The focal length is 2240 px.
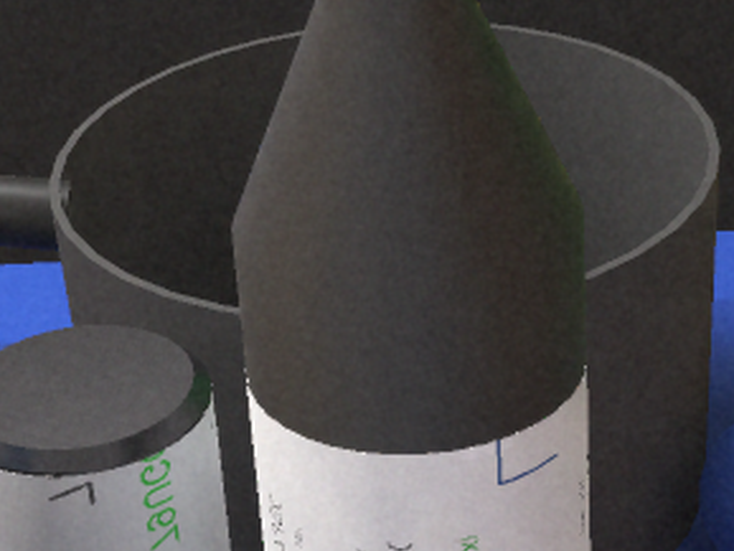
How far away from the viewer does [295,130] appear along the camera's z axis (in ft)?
1.50

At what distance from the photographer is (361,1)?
1.456 ft

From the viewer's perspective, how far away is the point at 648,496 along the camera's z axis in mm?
656

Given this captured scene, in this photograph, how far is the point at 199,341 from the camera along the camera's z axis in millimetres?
606

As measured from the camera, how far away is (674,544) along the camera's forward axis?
2.232ft

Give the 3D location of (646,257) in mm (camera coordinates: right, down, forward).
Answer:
(76, -5, 612)

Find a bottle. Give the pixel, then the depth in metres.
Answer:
(417,374), 0.459 metres

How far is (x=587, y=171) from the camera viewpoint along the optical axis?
29.63 inches

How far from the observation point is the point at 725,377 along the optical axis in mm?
766

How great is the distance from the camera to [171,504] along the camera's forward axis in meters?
0.54

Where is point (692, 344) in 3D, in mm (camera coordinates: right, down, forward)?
(94, 20, 652)
